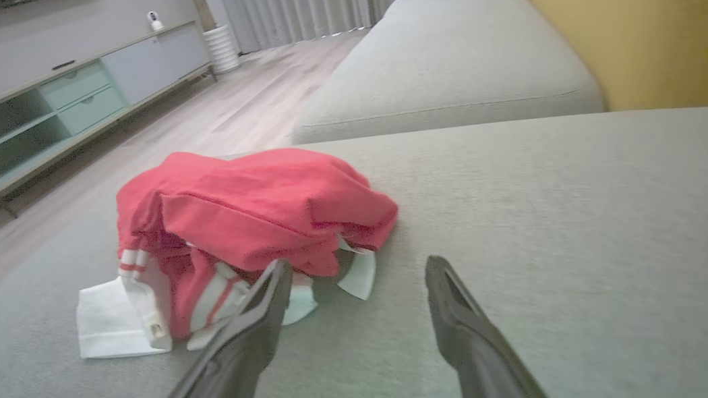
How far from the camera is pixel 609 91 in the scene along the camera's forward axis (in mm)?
540

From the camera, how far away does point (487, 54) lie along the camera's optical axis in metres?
0.657

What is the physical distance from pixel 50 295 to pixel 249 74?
9.803ft

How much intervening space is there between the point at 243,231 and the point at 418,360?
11.7 cm

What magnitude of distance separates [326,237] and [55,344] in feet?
0.908

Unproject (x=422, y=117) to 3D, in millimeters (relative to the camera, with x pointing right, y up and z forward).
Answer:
(117, 138, 588)

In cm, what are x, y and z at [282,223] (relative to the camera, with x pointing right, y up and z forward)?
(-3.4, -1.2, 15.9)

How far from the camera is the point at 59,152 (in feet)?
6.050

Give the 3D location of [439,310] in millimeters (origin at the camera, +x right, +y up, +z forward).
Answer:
(22, -29, 84)

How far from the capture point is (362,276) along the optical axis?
0.760 ft

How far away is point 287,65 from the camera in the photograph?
2951 millimetres

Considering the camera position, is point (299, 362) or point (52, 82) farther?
point (52, 82)

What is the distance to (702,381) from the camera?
0.133 meters

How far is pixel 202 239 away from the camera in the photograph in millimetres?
159

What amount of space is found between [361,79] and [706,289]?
0.650 metres

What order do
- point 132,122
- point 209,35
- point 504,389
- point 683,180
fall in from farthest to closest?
point 209,35, point 132,122, point 683,180, point 504,389

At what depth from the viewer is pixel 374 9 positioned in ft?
11.442

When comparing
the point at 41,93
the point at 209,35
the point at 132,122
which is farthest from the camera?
the point at 209,35

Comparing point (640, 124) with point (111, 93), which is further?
point (111, 93)

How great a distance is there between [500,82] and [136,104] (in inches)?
98.97

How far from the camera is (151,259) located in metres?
0.204

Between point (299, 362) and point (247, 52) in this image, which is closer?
point (299, 362)

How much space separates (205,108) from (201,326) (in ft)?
8.231
